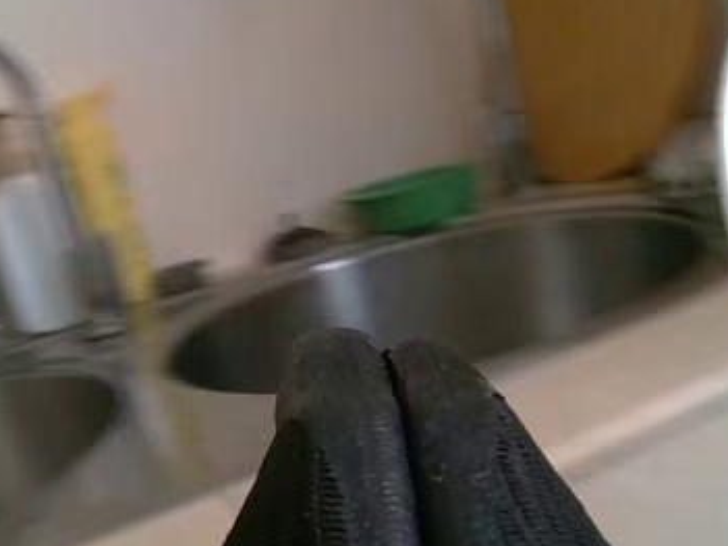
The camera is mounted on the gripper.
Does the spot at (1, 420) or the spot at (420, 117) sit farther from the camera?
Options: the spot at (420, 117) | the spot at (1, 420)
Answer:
the spot at (420, 117)
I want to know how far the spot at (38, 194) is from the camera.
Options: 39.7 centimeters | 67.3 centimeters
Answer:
67.3 centimeters
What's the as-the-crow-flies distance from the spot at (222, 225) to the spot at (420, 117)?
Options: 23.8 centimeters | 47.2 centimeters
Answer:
23.8 centimeters
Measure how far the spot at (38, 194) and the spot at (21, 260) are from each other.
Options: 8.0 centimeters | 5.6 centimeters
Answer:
5.6 centimeters
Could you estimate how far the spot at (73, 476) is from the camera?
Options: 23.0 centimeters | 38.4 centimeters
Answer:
38.4 centimeters
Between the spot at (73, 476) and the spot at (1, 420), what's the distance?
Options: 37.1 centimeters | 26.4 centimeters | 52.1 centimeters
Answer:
26.4 centimeters
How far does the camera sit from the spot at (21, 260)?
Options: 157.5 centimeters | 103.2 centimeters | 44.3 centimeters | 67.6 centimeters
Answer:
67.6 centimeters
